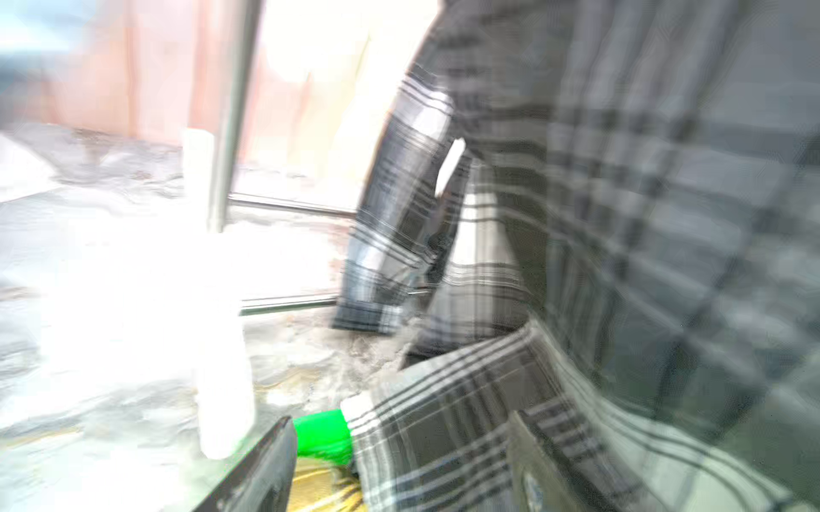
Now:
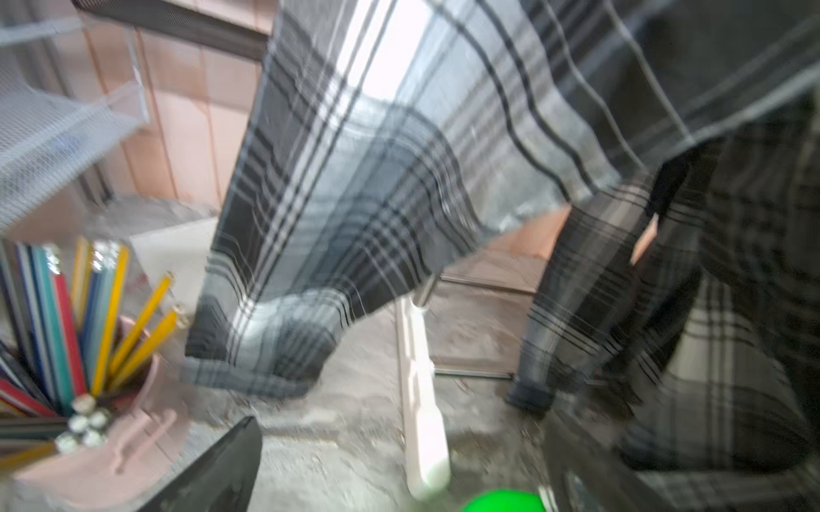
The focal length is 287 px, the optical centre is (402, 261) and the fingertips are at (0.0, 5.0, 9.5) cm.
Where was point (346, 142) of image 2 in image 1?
out of view
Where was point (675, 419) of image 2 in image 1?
[453, 303]
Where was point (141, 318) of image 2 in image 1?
out of view
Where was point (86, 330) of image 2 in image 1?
out of view
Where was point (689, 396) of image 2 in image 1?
[463, 279]
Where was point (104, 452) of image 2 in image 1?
out of view
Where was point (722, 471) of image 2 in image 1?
[482, 340]
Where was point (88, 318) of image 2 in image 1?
out of view
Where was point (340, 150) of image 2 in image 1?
out of view
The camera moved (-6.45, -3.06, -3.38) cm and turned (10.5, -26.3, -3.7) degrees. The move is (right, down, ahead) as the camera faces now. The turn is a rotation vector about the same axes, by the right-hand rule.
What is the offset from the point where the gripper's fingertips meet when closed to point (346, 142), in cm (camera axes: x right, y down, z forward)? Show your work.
In image 1: out of view, so can't triangulate
Depth by eye ≈ 12.4 cm
Right of the camera ≈ -2.5 cm
Down from the camera ≈ -4.8 cm
Offset = (right, down, depth) − fingertips = (-2.5, -4.8, 12.4) − (0.0, 5.0, 9.5) = (-2.5, -9.8, 2.9) cm
Between the fingers? no
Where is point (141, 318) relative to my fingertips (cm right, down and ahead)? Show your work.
In image 1: out of view, so can't triangulate
Depth by eye ≈ 20.1 cm
Right of the camera ≈ -18.3 cm
Down from the camera ≈ 3.7 cm
Offset = (right, down, depth) − fingertips = (-18.3, 3.7, 20.1) − (0.0, 5.0, 9.5) = (-18.3, -1.3, 10.6) cm
Between the fingers? no
